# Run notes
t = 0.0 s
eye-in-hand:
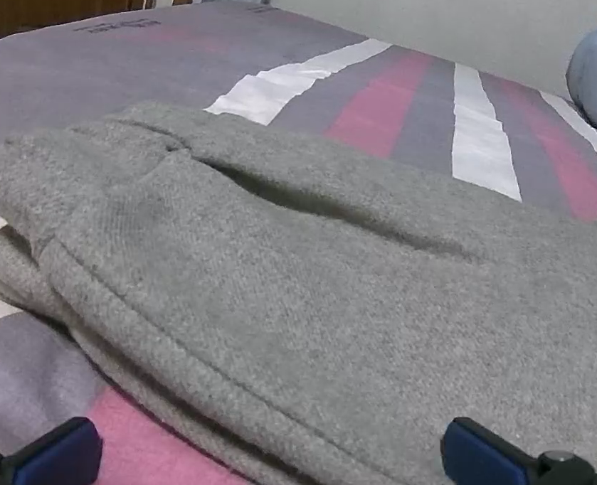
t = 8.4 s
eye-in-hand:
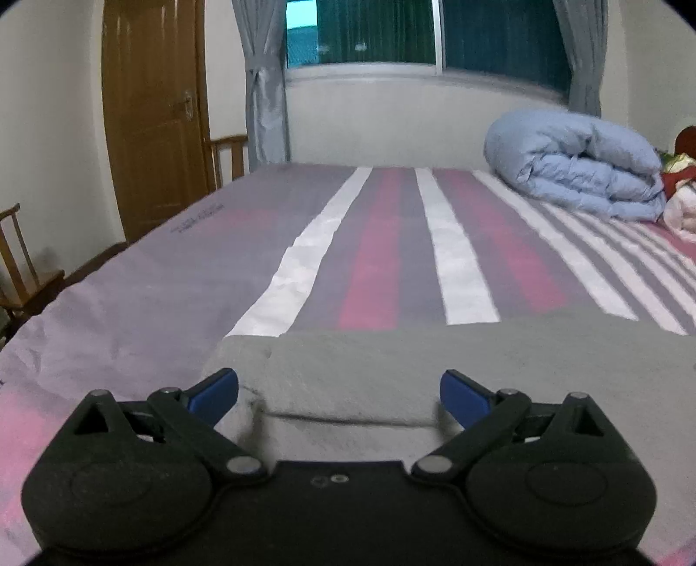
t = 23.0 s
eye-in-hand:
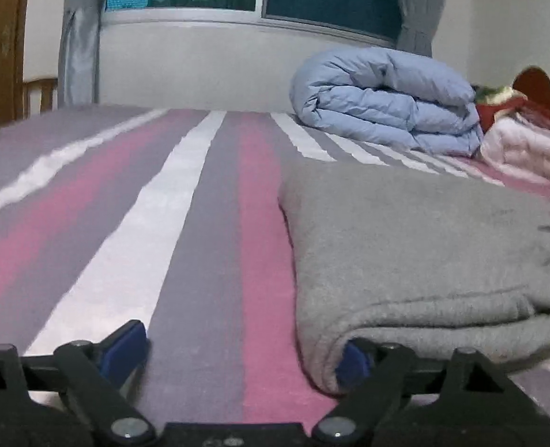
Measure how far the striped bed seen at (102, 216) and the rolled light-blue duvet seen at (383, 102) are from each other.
0.789 metres.
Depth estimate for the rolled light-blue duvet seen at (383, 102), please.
0.866 metres.
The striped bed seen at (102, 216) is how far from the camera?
0.293 metres.
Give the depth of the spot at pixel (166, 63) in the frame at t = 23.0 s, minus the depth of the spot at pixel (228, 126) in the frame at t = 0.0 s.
1.290 metres.
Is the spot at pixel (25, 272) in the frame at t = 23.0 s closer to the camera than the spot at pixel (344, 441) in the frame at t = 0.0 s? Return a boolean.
False
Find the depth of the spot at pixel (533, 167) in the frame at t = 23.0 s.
0.885 metres.
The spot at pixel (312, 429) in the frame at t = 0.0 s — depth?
0.128 metres.
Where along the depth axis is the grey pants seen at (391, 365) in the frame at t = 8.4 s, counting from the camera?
0.223 metres.
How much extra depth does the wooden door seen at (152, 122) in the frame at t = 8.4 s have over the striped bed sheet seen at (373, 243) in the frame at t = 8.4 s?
0.987 metres.
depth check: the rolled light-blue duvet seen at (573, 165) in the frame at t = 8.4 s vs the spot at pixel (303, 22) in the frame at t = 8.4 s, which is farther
The spot at pixel (303, 22) in the frame at t = 8.4 s.
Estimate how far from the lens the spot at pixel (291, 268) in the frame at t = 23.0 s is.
0.242 metres.
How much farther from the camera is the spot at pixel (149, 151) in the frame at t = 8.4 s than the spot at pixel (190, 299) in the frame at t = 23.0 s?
1.344 metres.
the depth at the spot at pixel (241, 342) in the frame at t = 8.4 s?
0.244 metres.
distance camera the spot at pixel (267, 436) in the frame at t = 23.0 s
0.056 metres.
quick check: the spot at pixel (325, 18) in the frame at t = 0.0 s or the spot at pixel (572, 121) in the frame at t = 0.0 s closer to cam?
The spot at pixel (572, 121) in the frame at t = 0.0 s.
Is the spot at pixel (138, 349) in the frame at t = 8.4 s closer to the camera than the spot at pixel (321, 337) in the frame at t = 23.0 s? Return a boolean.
False
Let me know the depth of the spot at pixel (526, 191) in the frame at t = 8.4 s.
0.706 metres.
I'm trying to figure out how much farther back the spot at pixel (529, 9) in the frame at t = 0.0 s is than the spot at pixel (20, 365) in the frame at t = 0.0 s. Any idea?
1.327 metres.
